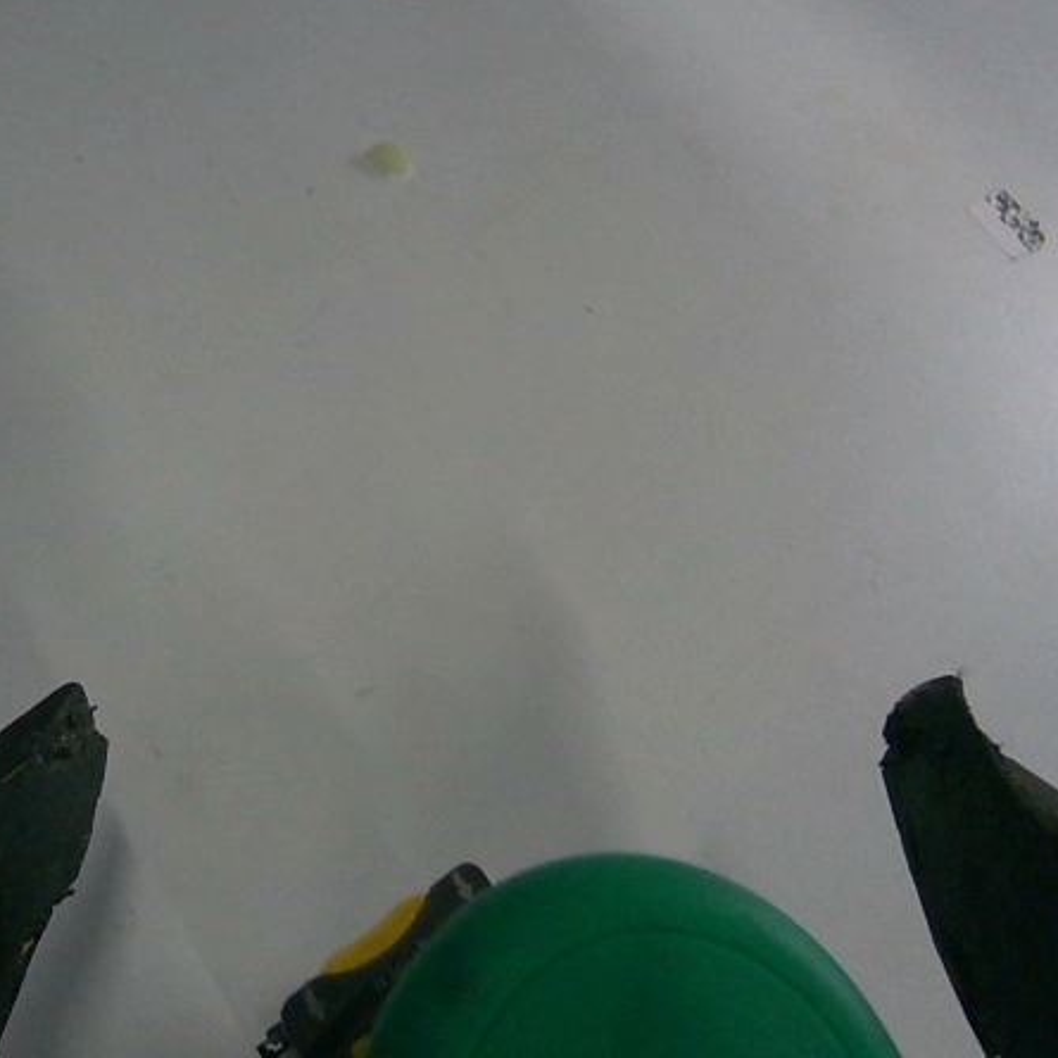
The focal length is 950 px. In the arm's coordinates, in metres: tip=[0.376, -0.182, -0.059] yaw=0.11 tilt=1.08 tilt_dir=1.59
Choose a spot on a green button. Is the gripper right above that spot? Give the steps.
Green button: pixel (631, 964)
Where the gripper would land: (425, 814)
Error right in the picture ≈ 0.004 m
Error up in the picture ≈ -0.025 m
Picture right, in the arm's axes = (cos(yaw), sin(yaw)) = (cos(0.11), sin(0.11)) = (0.994, 0.110)
Picture up, in the arm's axes = (-sin(yaw), cos(yaw)) = (-0.110, 0.994)
Move = error right * picture right + error up * picture up = 0.004 * (0.994, 0.110) + (-0.025) * (-0.110, 0.994) = (0.007, -0.024) m
New position = tip + move = (0.376, -0.182) + (0.007, -0.024) = (0.383, -0.206) m
Length of the move = sqrt(0.007^2 + (-0.024)^2) = 0.025 m
Lined up (within 0.02 m)? 0.025 >= 0.02, so no
